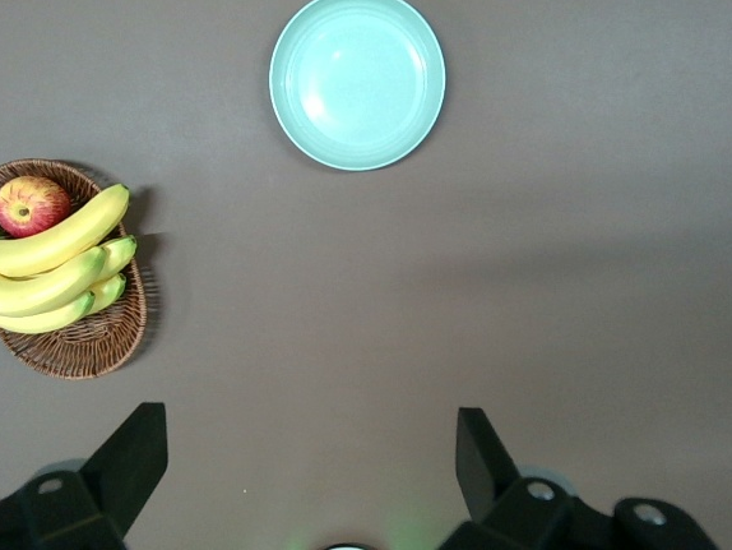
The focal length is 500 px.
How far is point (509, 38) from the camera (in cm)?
56.8
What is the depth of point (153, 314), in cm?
63.9
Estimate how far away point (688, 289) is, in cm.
61.9
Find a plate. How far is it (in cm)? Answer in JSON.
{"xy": [357, 61], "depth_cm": 57.1}
